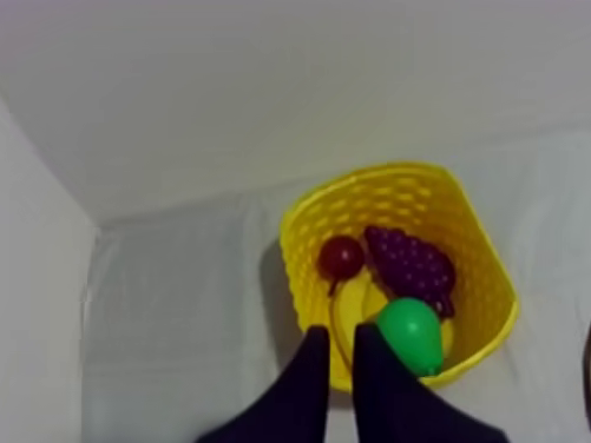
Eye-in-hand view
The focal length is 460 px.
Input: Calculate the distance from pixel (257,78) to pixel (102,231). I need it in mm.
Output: 357
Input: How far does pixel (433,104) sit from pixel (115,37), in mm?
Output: 396
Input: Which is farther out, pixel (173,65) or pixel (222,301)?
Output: pixel (222,301)
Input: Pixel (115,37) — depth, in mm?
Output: 444
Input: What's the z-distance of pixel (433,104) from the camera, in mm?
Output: 556
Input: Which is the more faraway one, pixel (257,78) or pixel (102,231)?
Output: pixel (102,231)
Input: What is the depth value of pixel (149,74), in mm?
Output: 489
